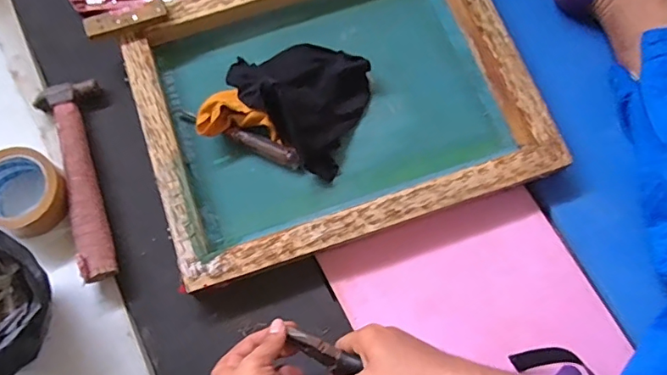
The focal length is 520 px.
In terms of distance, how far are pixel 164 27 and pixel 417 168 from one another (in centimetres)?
36.9

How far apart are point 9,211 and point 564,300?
2.194ft

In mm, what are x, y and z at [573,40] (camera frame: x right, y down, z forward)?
(311, -191, 731)

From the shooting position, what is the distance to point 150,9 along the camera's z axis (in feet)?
2.130

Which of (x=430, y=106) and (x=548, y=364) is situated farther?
(x=430, y=106)

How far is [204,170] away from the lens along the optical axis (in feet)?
2.121

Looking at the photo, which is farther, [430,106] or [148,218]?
[430,106]

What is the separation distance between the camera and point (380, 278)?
615mm

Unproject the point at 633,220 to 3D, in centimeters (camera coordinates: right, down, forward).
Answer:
(34.4, 3.9, 63.9)

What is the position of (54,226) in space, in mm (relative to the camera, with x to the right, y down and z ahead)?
(-335, 46, 592)

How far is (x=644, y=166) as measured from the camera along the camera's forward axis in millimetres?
632

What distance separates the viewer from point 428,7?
743mm

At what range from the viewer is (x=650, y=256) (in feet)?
2.052

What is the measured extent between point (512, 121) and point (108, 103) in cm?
51.2

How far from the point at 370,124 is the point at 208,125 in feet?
0.686

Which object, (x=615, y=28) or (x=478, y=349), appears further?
(x=615, y=28)

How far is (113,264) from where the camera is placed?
568 millimetres

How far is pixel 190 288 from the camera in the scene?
0.564m

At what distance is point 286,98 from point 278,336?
274mm

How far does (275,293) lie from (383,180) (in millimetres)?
194

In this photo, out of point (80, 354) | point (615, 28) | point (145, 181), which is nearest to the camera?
point (80, 354)

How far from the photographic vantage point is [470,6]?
70.5 centimetres

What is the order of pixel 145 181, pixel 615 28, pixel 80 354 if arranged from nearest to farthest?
pixel 80 354
pixel 145 181
pixel 615 28
